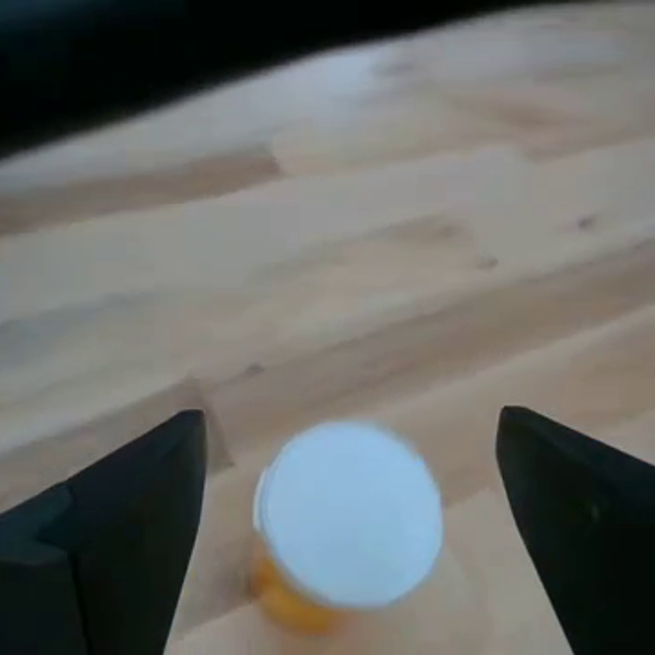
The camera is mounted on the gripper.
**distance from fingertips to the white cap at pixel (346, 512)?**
41 millimeters

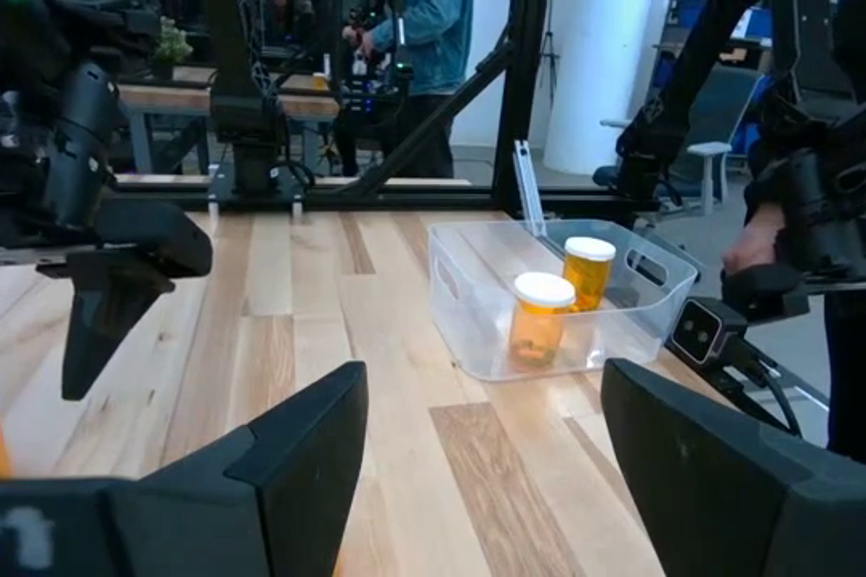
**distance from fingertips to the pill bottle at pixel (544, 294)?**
284 millimeters

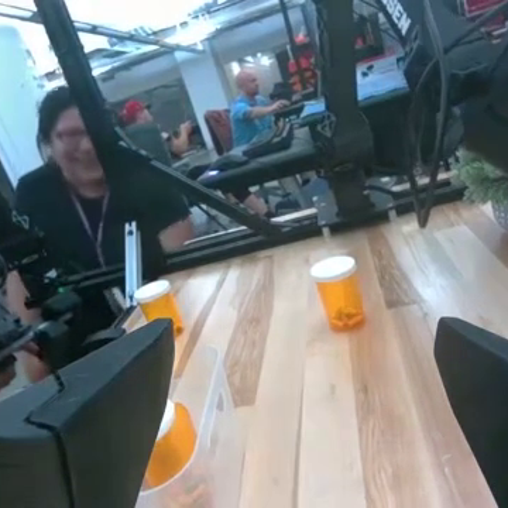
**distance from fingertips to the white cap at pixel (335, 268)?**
348 millimeters

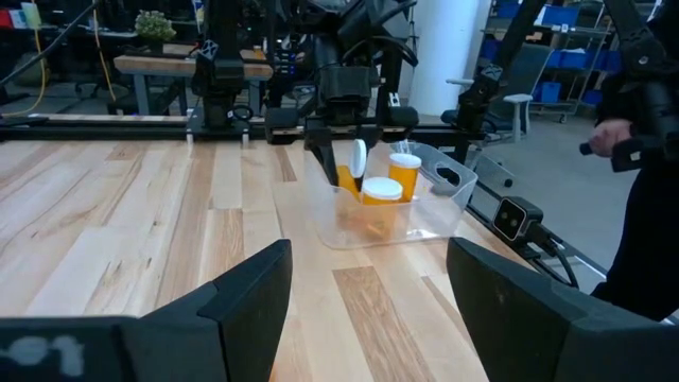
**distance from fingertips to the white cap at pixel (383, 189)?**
290 millimeters

